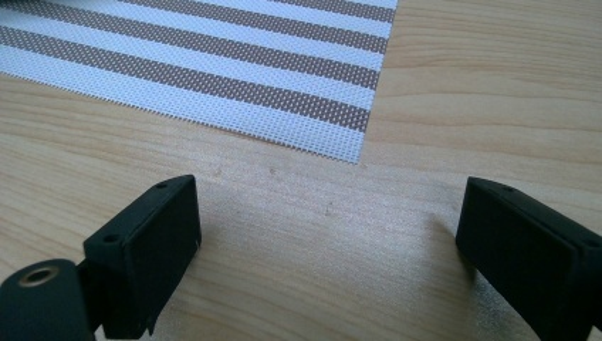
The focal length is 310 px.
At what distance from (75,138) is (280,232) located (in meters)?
0.09

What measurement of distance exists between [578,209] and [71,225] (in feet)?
0.58

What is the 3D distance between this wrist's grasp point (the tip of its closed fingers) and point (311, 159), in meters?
0.01

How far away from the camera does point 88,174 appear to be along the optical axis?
0.375 feet

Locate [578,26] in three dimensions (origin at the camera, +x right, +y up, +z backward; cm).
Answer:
(13.7, 7.1, -15.2)

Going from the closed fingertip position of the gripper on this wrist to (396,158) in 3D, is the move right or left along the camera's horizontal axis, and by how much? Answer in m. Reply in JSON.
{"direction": "right", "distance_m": 0.028}

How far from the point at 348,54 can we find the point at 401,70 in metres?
0.03

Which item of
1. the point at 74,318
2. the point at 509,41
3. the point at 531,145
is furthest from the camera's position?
the point at 509,41

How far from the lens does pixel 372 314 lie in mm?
92

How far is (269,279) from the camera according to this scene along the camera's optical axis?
0.318 feet

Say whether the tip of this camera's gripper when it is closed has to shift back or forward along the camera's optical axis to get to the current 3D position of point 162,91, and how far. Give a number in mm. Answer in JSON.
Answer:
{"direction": "forward", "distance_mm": 19}

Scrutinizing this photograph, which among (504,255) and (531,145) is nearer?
(504,255)

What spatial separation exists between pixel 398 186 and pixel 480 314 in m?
0.05

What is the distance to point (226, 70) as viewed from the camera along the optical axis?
0.449ft

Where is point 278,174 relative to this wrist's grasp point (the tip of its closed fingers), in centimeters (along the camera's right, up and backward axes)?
(-1.7, 0.5, -0.1)

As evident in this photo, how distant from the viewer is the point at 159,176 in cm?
11.4

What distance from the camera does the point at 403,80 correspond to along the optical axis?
13.5 centimetres

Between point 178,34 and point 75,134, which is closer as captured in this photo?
point 75,134

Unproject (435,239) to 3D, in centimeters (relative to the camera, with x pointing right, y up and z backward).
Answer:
(4.5, -2.3, -10.2)

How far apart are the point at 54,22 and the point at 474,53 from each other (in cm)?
20.6

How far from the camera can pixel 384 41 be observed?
14.6 centimetres

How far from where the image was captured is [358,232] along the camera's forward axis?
0.340 ft

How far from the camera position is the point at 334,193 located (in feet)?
0.36

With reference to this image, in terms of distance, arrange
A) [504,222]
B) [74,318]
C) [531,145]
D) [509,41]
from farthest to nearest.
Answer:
[509,41]
[531,145]
[504,222]
[74,318]

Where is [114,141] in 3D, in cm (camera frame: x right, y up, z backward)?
(-7.3, 1.1, -12.1)

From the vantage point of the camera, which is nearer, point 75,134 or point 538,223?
point 538,223

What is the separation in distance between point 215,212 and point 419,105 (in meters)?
0.09
